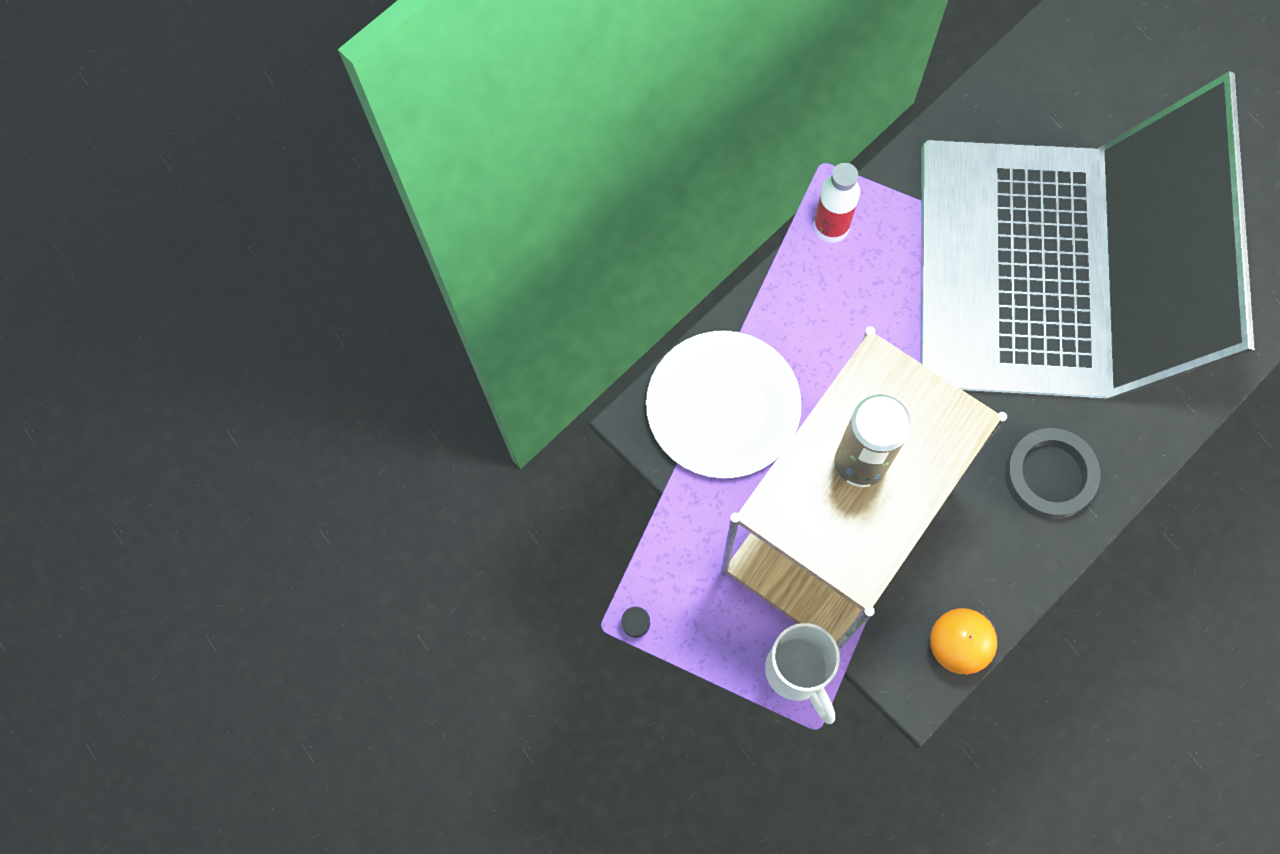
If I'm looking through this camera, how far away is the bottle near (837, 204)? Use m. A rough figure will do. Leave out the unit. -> 1.6
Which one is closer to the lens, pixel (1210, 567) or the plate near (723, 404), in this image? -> plate near (723, 404)
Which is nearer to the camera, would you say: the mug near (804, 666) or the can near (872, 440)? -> can
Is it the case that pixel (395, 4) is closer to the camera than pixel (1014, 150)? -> Yes.
